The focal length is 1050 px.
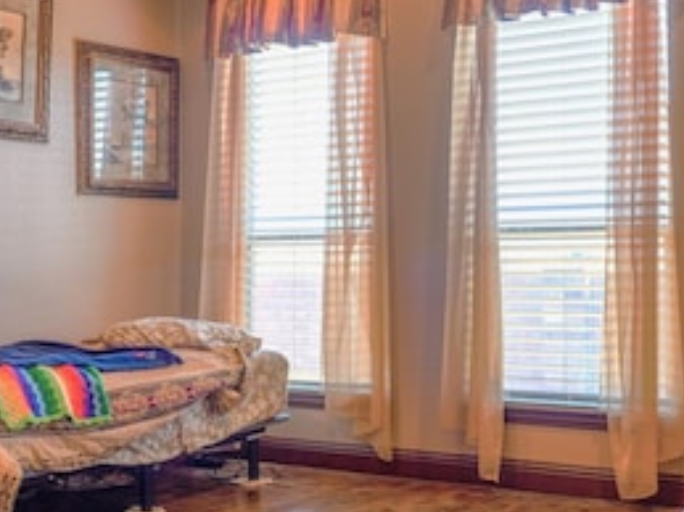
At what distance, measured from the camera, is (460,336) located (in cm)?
484

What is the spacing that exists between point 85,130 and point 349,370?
5.97 feet

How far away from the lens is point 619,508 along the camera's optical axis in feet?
14.3

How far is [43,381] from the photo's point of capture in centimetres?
381

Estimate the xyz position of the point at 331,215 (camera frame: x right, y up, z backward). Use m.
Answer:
(-0.05, 0.20, -5.21)

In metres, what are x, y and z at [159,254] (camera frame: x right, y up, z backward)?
(-1.00, 0.01, -5.81)

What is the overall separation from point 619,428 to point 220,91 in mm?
2729

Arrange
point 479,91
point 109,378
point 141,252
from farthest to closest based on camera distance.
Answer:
point 141,252
point 479,91
point 109,378

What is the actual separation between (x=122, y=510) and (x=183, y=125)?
92.3 inches

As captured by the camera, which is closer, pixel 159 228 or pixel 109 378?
pixel 109 378

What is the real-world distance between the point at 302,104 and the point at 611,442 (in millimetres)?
2304

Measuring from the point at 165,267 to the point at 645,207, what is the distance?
271cm

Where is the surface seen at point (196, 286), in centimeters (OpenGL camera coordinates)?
(-80, -17, -583)

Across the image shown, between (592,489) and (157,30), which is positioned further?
(157,30)

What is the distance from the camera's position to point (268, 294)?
551 centimetres

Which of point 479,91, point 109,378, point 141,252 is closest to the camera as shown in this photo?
point 109,378

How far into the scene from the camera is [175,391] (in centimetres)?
427

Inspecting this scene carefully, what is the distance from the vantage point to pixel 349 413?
5148 millimetres

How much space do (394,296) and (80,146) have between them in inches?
69.9

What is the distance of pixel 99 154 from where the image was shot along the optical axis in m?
5.44

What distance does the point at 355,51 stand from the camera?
17.0 feet

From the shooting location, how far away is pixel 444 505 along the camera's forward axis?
446 centimetres

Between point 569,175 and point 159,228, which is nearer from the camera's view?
point 569,175
